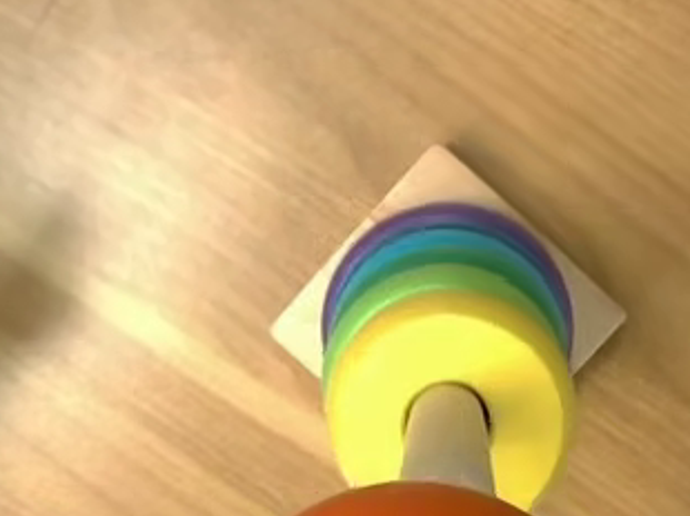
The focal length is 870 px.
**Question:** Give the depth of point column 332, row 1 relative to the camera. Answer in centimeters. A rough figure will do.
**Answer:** 30 cm.

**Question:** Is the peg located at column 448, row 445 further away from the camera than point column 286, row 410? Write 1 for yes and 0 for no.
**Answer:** 0

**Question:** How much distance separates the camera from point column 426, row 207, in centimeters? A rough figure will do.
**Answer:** 26 cm.

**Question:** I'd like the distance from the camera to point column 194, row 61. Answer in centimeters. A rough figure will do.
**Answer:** 30 cm.

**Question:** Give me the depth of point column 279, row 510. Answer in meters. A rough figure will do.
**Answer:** 0.31 m.

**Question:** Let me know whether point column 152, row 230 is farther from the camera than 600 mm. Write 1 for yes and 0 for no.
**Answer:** 0

